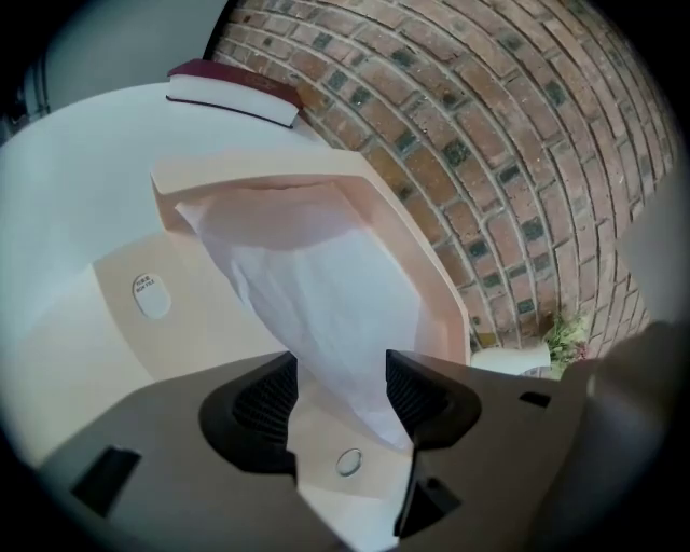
pixel column 271, row 339 or pixel column 374, row 225 nearer camera = pixel column 271, row 339
pixel column 345, row 177 or pixel column 290, row 364 nearer camera = pixel column 290, row 364
lens-to-pixel column 426, row 176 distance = 27.1 cm
estimated 3D distance, pixel column 290, row 364 to pixel column 374, row 225 = 21.6 cm
pixel column 377, row 248 depth estimate = 24.3 cm
pixel column 453, row 194 depth from viewpoint = 26.5 cm
